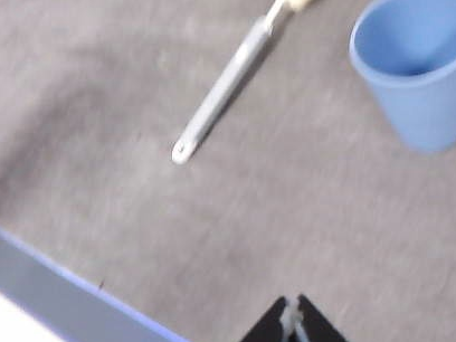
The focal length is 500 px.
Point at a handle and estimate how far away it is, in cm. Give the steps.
Position in the image: (253, 45)
Opposite edges: (175, 161), (268, 21)
Span in the image = √((268 - 175)² + (161 - 21)²) = 168 px
Actual span ≈ 16.6 cm
Distance from the camera = focal length · actual span / span in the image = 500 · 16.6 / 168 = 49.4 cm
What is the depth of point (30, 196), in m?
0.537
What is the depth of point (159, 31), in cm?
57.7
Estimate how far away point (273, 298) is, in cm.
39.5
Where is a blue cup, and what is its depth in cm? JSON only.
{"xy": [414, 48], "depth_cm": 37.8}
